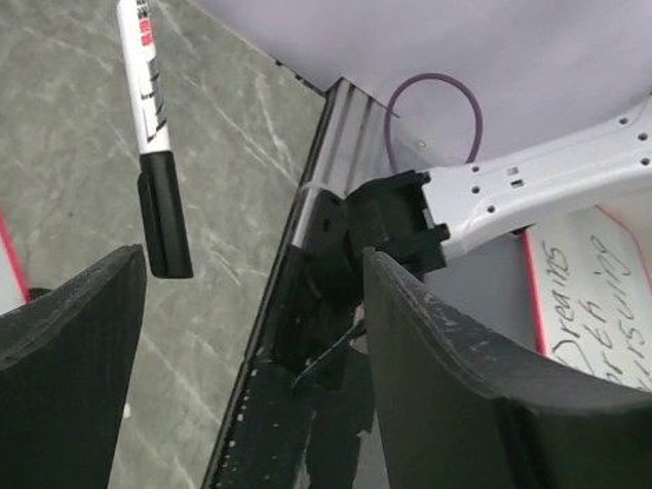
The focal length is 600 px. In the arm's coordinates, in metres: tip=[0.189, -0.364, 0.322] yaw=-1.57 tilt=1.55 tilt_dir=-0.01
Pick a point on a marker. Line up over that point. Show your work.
Marker: at (163, 216)
Going straight down, the gripper lands at: (2, 484)
Offset right in the picture ≈ -0.013 m, ignoring height (the point only appears right of the landing spot because of the viewpoint)
Offset up in the picture ≈ 0.029 m
Picture right, in the arm's axes = (cos(yaw), sin(yaw)) = (cos(-1.57), sin(-1.57)) = (0.001, -1.000)
Picture up, in the arm's axes = (-sin(yaw), cos(yaw)) = (1.000, 0.001)
Move = offset right × picture right + offset up × picture up = -0.013 × (0.001, -1.000) + 0.029 × (1.000, 0.001) = (0.029, 0.013) m
New position = tip + move = (0.189, -0.364) + (0.029, 0.013) = (0.218, -0.351) m
Length of the move = √(0.029² + 0.013²) = 0.032 m
Lined up before moving (within 0.02 m)? 0.032 ≥ 0.02, so no
